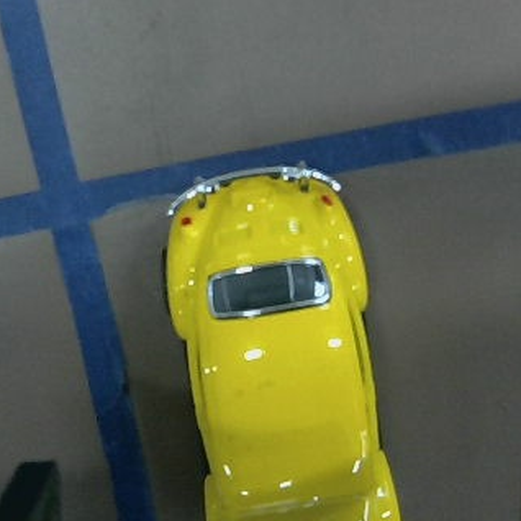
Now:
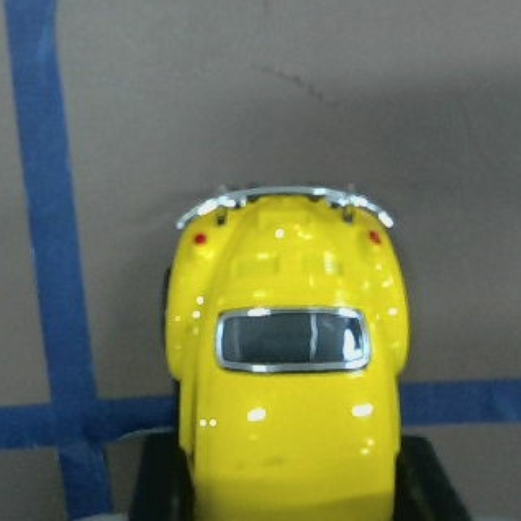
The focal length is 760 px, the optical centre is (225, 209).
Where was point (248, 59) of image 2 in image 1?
out of view
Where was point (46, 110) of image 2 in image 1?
out of view
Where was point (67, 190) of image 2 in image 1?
out of view
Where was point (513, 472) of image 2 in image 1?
[446, 201]
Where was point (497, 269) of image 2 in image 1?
[405, 19]
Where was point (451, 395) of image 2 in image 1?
[382, 138]
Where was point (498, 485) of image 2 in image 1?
[435, 215]
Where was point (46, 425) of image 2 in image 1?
[39, 210]
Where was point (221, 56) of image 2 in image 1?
out of view
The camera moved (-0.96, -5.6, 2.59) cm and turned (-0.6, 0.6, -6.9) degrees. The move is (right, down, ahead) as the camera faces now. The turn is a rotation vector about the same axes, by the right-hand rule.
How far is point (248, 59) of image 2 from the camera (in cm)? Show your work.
Same point in image 1: out of view, so can't triangulate
Depth by eye ≈ 15.4 cm
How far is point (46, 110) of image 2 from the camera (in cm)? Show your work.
Same point in image 1: out of view, so can't triangulate
Depth by eye ≈ 15.7 cm
